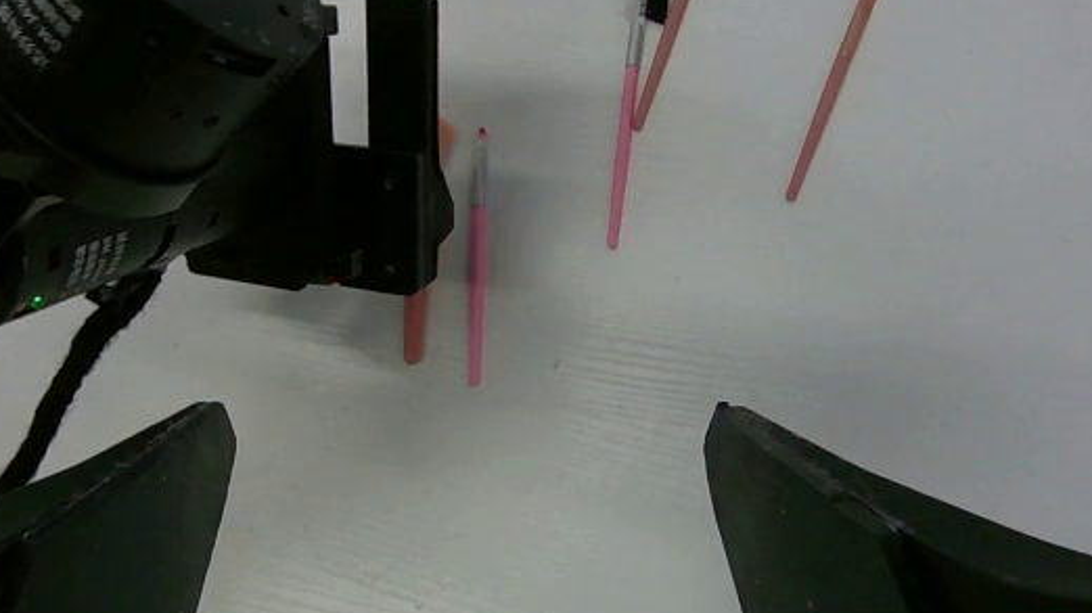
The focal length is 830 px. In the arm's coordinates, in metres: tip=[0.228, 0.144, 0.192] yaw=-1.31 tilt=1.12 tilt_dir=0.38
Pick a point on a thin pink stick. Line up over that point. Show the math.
Thin pink stick: at (482, 141)
Where the gripper would land: (590, 476)
Error right in the picture ≈ -0.042 m
Error up in the picture ≈ 0.151 m
Picture right, in the arm's axes = (cos(yaw), sin(yaw)) = (cos(-1.31), sin(-1.31)) = (0.258, -0.966)
Picture up, in the arm's axes = (-sin(yaw), cos(yaw)) = (0.966, 0.258)
Move = error right · picture right + error up · picture up = -0.042 · (0.258, -0.966) + 0.151 · (0.966, 0.258) = (0.135, 0.080) m
Target = tip + move = (0.228, 0.144) + (0.135, 0.080) = (0.363, 0.224) m
Length of the move = √(0.135² + 0.080²) = 0.157 m
Lined up before the move (within 0.02 m)? 0.157 ≥ 0.02, so no
